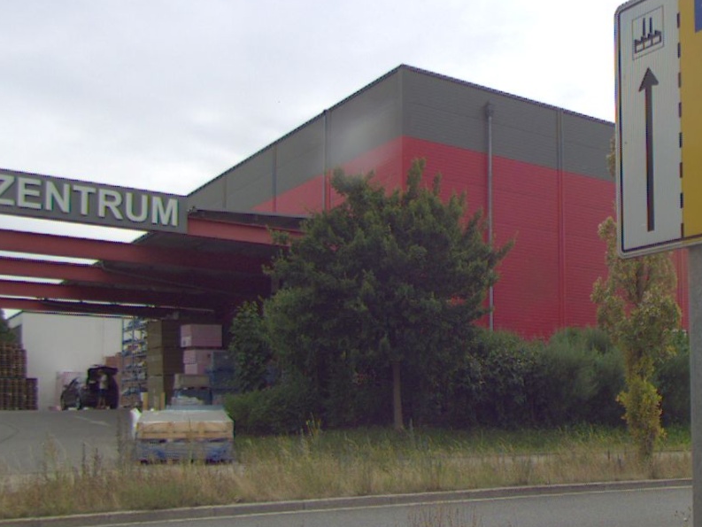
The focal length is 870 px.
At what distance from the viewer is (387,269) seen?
19.2 meters

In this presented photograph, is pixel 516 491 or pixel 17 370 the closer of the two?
pixel 516 491

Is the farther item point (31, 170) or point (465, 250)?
point (31, 170)

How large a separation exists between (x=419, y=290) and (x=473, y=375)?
3.44 meters

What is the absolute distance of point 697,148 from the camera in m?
5.02

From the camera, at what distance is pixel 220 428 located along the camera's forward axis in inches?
651

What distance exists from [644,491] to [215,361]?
2487cm

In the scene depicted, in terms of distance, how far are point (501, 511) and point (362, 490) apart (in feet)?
6.09

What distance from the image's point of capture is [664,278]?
1436 centimetres

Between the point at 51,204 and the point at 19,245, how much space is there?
512 cm

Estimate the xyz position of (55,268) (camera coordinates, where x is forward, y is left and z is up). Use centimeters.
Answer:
(3349, 1075, -28)

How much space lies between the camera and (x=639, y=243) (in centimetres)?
531

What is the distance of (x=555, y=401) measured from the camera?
21460 mm

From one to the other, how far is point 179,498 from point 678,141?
21.8 feet

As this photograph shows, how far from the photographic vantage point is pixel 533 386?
2181 cm

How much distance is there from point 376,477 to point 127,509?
3306 millimetres

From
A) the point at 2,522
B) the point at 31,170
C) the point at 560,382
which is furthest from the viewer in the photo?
the point at 31,170

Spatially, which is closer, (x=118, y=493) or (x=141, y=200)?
(x=118, y=493)

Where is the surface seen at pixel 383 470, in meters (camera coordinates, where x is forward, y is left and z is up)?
(12.23, -0.47, -2.83)

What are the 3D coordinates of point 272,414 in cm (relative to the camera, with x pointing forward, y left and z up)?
(2094, 186, -348)

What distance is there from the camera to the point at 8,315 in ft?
211

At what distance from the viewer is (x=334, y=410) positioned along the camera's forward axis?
2168cm

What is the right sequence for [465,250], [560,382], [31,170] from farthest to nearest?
[31,170] → [560,382] → [465,250]
